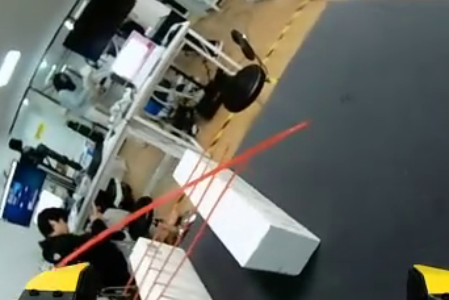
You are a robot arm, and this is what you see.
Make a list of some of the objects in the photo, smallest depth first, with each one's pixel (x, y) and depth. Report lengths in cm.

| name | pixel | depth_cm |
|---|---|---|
| white rectangular box | [260, 236] | 30.2 |
| black office chair | [240, 90] | 156.1 |
| white desk | [134, 124] | 184.0 |

